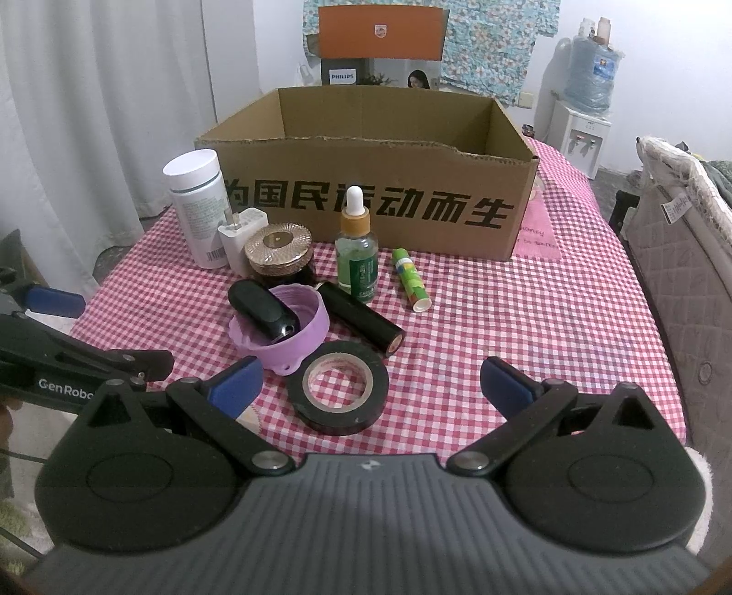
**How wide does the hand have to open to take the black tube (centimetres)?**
approximately 2.1 centimeters

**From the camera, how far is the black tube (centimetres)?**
approximately 23.0 centimeters

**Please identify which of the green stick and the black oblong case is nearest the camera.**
the black oblong case

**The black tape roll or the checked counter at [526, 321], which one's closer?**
the black tape roll

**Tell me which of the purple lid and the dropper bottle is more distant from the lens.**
the dropper bottle

